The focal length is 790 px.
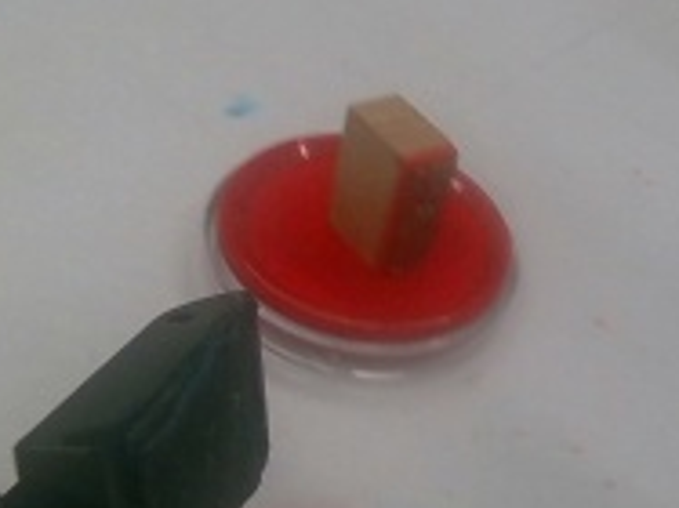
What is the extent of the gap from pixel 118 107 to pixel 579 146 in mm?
152

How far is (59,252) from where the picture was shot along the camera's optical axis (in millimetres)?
207

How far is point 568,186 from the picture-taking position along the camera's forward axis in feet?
0.852

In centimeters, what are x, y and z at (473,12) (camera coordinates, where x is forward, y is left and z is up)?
(34.0, -5.8, 10.3)

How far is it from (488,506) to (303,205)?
9.0cm

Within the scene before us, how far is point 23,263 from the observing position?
0.203m

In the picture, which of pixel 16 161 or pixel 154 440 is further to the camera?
pixel 16 161

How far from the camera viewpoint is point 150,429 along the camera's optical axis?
0.241 feet

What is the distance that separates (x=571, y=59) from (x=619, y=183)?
82 mm

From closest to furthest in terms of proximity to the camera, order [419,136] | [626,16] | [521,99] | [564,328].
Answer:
[419,136]
[564,328]
[521,99]
[626,16]

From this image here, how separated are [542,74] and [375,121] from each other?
15.7 cm

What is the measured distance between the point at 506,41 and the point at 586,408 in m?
0.185

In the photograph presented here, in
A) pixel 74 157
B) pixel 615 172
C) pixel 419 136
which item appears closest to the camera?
pixel 419 136

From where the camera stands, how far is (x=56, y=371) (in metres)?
0.181

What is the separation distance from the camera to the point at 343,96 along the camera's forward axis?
27.7cm

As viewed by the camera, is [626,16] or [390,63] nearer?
[390,63]

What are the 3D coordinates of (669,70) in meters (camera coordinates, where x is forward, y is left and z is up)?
(0.334, -0.145, 0.082)

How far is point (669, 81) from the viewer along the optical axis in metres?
0.327

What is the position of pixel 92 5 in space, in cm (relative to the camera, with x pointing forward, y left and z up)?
(29.2, 8.1, 8.3)

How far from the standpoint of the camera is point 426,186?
18.0 centimetres

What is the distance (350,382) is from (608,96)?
18.6 cm

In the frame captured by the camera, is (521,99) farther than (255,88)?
Yes

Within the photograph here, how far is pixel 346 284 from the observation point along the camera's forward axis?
191mm
